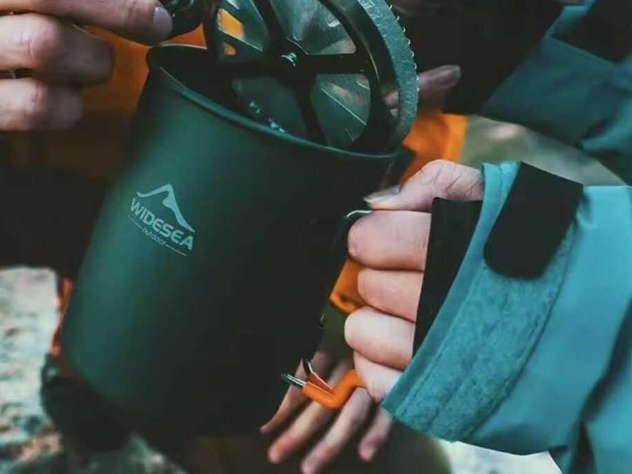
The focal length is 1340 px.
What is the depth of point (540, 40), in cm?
62.1
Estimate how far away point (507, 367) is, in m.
0.441
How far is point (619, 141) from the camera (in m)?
0.610
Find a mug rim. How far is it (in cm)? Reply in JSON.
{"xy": [244, 119], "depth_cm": 44.3}
